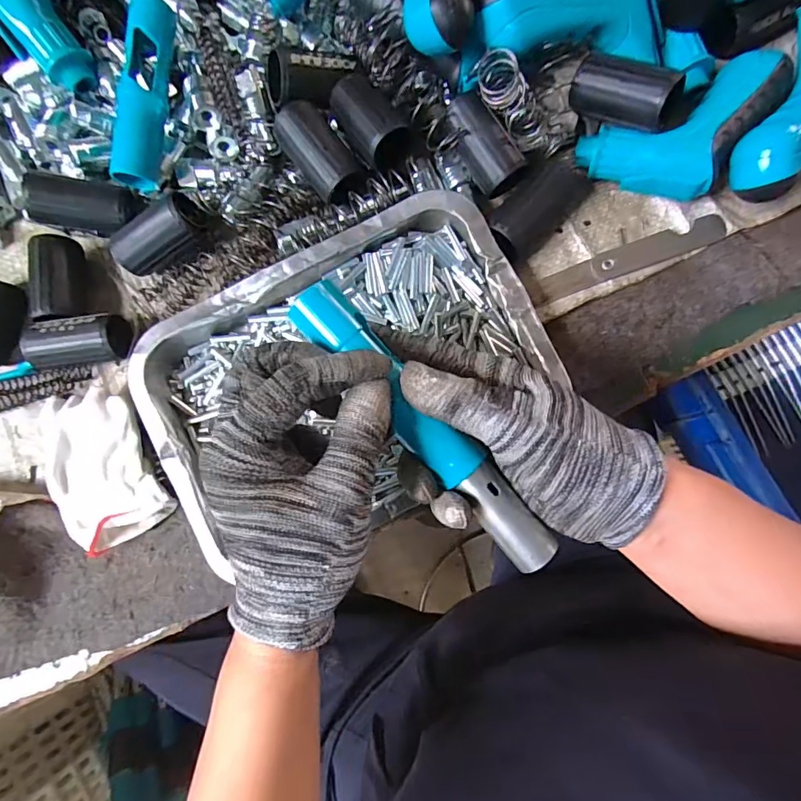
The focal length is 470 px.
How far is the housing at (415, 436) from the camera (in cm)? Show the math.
Opposite edges: (301, 292), (548, 563)
Physical size ≈ 18.0 cm
Size in the image = sqrt((548 - 301)^2 + (563 - 292)^2) = 367 px
Depth = focal length * physical size / size in the image = 470 * 18.0 / 367 = 23.1 cm
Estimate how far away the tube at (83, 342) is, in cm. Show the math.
Opposite edges: (19, 347), (133, 336)
Physical size ≈ 8.2 cm
Size in the image = sqrt((133 - 19)^2 + (347 - 336)^2) = 115 px
Depth = focal length * physical size / size in the image = 470 * 8.2 / 115 = 33.5 cm
